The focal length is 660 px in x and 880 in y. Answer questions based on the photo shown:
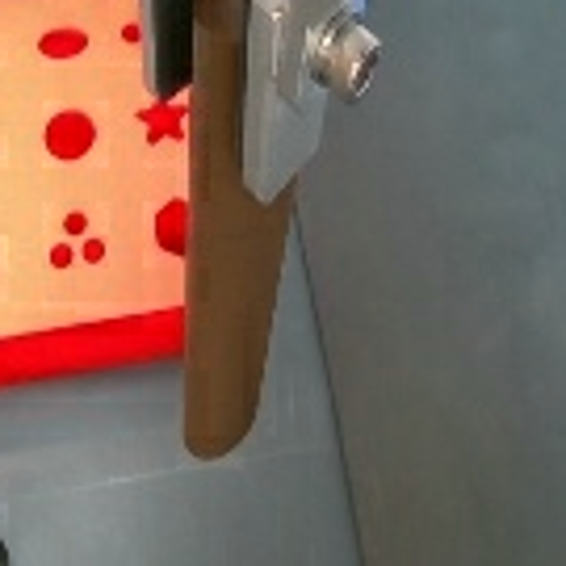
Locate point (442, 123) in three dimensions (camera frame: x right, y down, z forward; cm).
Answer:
(10.0, -7.6, 42.6)

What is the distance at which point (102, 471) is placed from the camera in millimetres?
399

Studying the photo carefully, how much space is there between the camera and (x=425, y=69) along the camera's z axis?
1.450 ft

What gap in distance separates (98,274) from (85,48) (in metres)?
0.16

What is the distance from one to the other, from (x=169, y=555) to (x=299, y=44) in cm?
31.6

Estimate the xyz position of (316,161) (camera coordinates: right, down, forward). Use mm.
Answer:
(24, -68, 489)

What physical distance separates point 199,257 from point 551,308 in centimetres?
24.1

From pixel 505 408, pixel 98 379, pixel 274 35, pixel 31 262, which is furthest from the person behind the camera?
pixel 98 379

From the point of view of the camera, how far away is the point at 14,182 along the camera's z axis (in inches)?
16.15

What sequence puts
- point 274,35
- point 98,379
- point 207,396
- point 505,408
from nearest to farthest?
point 274,35
point 207,396
point 505,408
point 98,379

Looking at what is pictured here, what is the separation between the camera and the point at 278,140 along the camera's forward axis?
0.14 metres

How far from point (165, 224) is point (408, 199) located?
158 mm

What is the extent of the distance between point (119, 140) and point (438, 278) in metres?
0.22

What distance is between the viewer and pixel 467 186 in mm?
405

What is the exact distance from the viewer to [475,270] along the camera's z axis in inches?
15.41

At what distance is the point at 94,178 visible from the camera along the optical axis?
422mm

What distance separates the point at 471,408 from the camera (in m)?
0.38

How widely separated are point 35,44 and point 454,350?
0.33 meters

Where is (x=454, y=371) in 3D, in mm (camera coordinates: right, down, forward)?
(96, 37, 386)

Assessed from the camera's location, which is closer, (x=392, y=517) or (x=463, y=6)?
(x=392, y=517)

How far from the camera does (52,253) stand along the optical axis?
0.40 m

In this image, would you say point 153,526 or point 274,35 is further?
point 153,526

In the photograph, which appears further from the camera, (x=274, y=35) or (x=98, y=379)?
(x=98, y=379)
